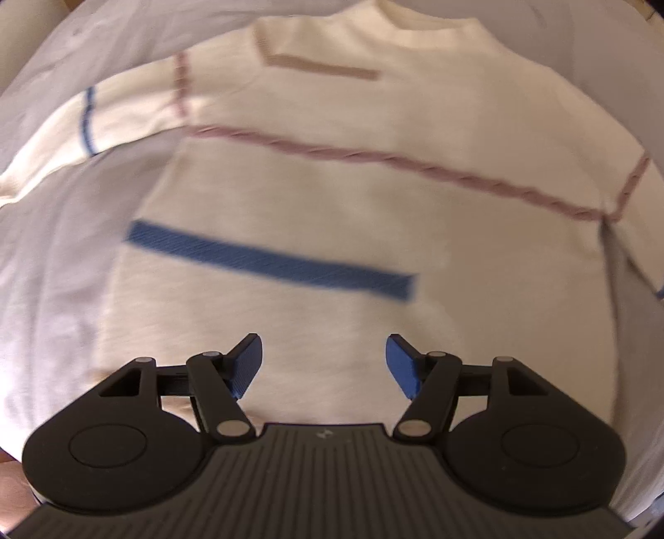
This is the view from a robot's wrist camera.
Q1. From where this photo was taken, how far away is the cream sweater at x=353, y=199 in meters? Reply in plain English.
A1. The camera sees the cream sweater at x=353, y=199 at a depth of 0.238 m.

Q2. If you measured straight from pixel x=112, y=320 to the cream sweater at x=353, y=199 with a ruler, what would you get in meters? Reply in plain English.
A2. Measured point to point, pixel x=112, y=320 and the cream sweater at x=353, y=199 are 0.210 m apart.

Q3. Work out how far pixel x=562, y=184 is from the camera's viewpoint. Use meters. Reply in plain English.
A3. In camera coordinates, pixel x=562, y=184 has a depth of 0.238 m.

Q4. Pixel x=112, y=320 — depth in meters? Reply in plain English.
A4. The z-distance from the camera to pixel x=112, y=320 is 0.190 m.

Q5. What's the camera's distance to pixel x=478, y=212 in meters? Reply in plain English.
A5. The distance from the camera to pixel x=478, y=212 comes out to 0.234 m.

